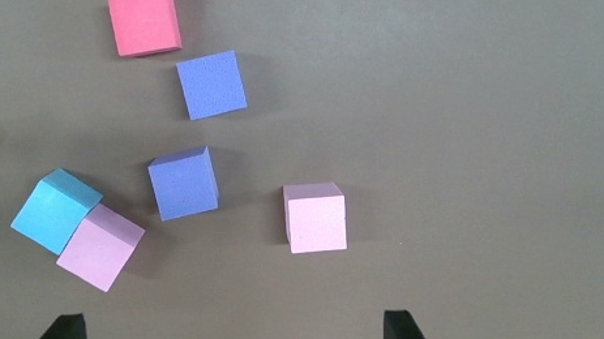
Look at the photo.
Does nudging the pink cube seen at (313, 206) on its right side, as the camera sees it, move it farther or closer, relative to the light blue block seen at (61, 200)?
A: closer
B: farther
A
Where should a robot be, right or left of the red block seen at (142, 14), to pull it away from the side edge of the picture it's nearest?
A: left
B: right
B
To make space for a caption beside the pink cube seen at (313, 206), away from the red block seen at (142, 14), should the image be padded on the left or right edge?
A: right
B: left
A
